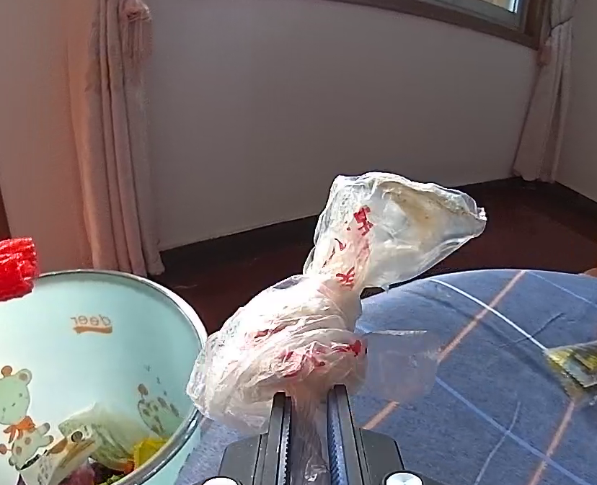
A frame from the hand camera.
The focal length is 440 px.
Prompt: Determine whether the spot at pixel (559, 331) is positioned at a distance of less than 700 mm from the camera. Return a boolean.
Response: true

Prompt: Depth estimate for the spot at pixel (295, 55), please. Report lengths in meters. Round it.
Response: 1.27 m

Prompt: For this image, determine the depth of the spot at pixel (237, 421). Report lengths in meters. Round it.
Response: 0.12 m

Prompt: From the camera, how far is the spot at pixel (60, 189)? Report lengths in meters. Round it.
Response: 1.01 m

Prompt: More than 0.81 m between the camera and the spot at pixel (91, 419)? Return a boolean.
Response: false

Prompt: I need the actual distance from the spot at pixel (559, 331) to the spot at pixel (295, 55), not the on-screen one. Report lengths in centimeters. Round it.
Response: 118 cm

